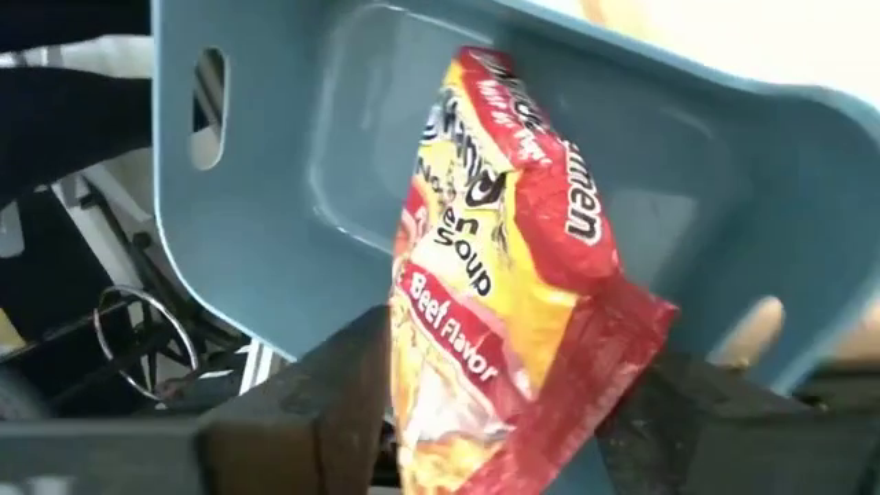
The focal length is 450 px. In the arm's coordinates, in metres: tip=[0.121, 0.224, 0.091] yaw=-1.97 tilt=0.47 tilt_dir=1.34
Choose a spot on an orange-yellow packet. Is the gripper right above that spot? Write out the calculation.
Orange-yellow packet: pixel (530, 334)
Spot straight below the gripper: (485, 324)
Gap right in the picture ≈ 0.017 m
Gap up in the picture ≈ 0.017 m, after correcting for the viewing angle (in raw pixels, the point is below the landing spot)
Picture right, in the arm's axes = (cos(yaw), sin(yaw)) = (cos(-1.97), sin(-1.97)) = (-0.389, -0.921)
Picture up, in the arm's axes = (-sin(yaw), cos(yaw)) = (0.921, -0.389)
Move = gap right · picture right + gap up · picture up = 0.017 · (-0.389, -0.921) + 0.017 · (0.921, -0.389) = (0.009, -0.022) m
Target = tip + move = (0.121, 0.224) + (0.009, -0.022) = (0.130, 0.202) m
Distance to move = √(0.009² + (-0.022)²) = 0.024 m
Lined up (within 0.02 m)? 0.024 ≥ 0.02, so no
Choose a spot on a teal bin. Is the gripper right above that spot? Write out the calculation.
Teal bin: pixel (734, 160)
Spot straight below the gripper: (485, 324)
Gap right in the picture ≈ 0.054 m
Gap up in the picture ≈ 0.026 m
Picture right, in the arm's axes = (cos(yaw), sin(yaw)) = (cos(-1.97), sin(-1.97)) = (-0.389, -0.921)
Picture up, in the arm's axes = (-sin(yaw), cos(yaw)) = (0.921, -0.389)
Move = gap right · picture right + gap up · picture up = 0.054 · (-0.389, -0.921) + 0.026 · (0.921, -0.389) = (0.003, -0.060) m
Target = tip + move = (0.121, 0.224) + (0.003, -0.060) = (0.124, 0.164) m
Distance to move = √(0.003² + (-0.060)²) = 0.060 m
Lined up (within 0.02 m)? 0.060 ≥ 0.02, so no
